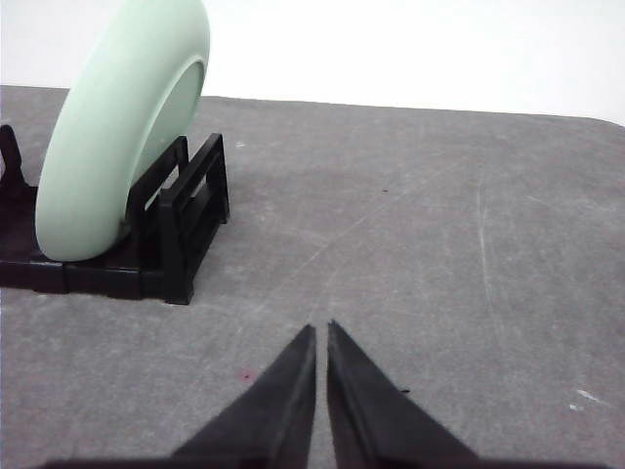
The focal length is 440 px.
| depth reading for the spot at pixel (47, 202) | 221 millimeters |
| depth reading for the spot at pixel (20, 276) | 298 millimeters |
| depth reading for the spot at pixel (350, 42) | 641 millimeters |
